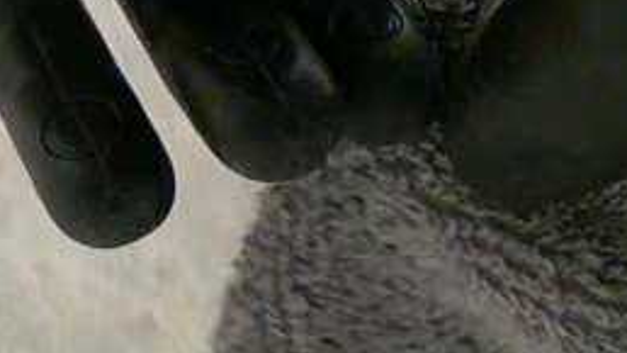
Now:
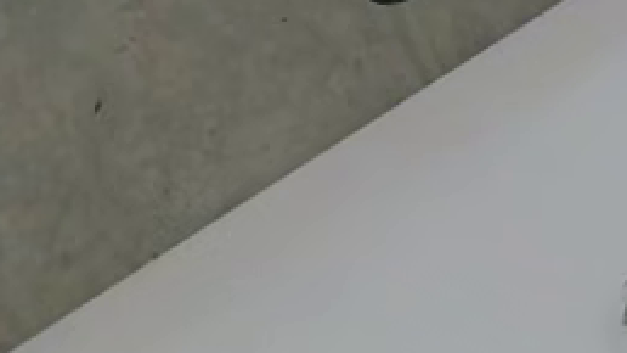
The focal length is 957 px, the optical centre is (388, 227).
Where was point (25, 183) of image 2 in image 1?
out of view
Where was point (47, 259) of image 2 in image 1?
out of view
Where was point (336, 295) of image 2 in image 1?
out of view
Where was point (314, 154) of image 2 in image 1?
out of view
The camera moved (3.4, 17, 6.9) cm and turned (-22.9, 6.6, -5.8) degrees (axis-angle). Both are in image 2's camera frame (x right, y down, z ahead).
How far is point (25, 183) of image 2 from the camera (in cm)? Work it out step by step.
In image 1: out of view, so can't triangulate
Estimated depth ≈ 57.0 cm
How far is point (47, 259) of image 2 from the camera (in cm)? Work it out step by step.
In image 1: out of view, so can't triangulate
Estimated depth ≈ 58.2 cm
